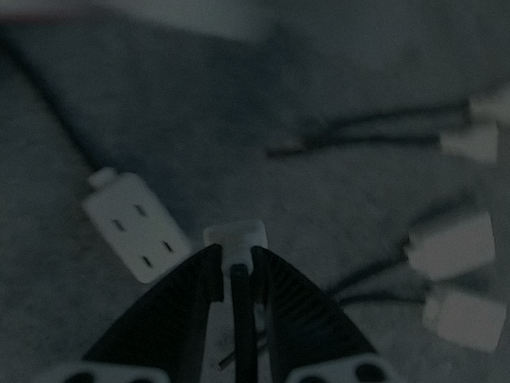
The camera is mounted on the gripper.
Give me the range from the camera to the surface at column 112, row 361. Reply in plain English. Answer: The depth at the surface at column 112, row 361 is 7.8 cm.
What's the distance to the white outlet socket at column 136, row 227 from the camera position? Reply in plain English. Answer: The distance from the camera to the white outlet socket at column 136, row 227 is 17.5 cm.
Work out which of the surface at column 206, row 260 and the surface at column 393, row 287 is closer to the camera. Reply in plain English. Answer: Between the surface at column 206, row 260 and the surface at column 393, row 287, the one closer to the camera is the surface at column 206, row 260.
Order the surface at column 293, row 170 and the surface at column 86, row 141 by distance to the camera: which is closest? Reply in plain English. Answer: Out of the surface at column 293, row 170 and the surface at column 86, row 141, closest to the camera is the surface at column 86, row 141.
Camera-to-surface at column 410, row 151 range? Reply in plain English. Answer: In camera coordinates, the surface at column 410, row 151 has a depth of 23.5 cm.
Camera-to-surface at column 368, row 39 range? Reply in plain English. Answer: The z-distance from the camera to the surface at column 368, row 39 is 22.5 cm.
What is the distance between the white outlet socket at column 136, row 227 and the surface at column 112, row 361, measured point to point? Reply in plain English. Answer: A straight line from the white outlet socket at column 136, row 227 to the surface at column 112, row 361 would be 10.3 cm long.
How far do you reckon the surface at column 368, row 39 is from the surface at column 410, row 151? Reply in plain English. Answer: As the crow flies, the surface at column 368, row 39 to the surface at column 410, row 151 is 7.6 cm.
